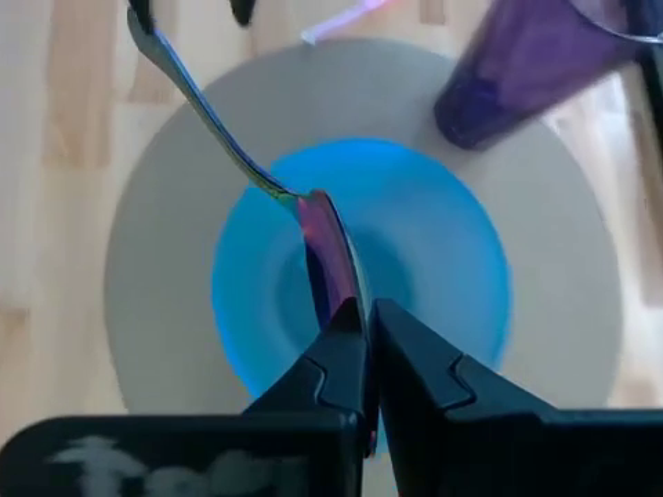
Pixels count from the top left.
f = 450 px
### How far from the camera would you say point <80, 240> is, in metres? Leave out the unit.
0.289

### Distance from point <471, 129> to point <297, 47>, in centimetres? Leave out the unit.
14.7

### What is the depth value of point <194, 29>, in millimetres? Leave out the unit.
333

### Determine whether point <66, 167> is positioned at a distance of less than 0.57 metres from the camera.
Yep.

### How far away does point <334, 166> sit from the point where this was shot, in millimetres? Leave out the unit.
274

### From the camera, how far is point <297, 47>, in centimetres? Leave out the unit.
34.4

